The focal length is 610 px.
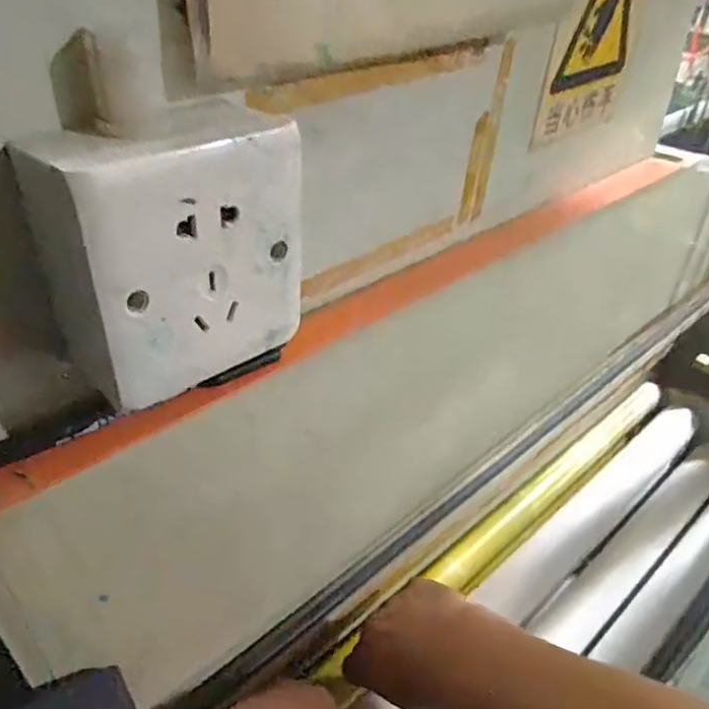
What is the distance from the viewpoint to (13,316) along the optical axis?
0.714 ft

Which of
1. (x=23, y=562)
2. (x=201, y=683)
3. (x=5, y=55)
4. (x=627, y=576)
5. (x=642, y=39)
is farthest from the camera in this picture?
(x=627, y=576)

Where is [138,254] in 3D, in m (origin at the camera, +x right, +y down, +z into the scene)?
(-0.068, -0.030, 0.195)

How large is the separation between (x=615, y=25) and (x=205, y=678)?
1.631 feet

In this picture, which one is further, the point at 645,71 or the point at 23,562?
the point at 645,71

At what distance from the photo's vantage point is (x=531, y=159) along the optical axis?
44.2 cm

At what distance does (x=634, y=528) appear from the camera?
729 mm

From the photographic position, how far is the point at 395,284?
375 mm

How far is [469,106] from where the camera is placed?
14.43 inches

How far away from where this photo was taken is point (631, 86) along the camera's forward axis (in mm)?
506

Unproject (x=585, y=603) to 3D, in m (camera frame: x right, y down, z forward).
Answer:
(0.246, 0.269, 0.636)

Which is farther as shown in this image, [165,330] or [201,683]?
[201,683]

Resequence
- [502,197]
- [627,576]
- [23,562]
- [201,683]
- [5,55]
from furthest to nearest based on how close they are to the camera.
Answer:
[627,576], [502,197], [201,683], [23,562], [5,55]

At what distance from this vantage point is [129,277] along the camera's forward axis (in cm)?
19.6

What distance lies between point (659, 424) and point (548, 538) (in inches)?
12.16

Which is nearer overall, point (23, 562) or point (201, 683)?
point (23, 562)

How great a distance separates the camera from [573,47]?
0.42 metres

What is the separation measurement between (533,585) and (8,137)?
562 millimetres

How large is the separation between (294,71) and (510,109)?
0.614 ft

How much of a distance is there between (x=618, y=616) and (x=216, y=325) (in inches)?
23.34

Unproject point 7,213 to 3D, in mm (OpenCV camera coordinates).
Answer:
(-114, -45, 204)

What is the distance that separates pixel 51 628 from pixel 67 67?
21.9 centimetres

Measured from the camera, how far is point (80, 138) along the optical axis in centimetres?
21.1
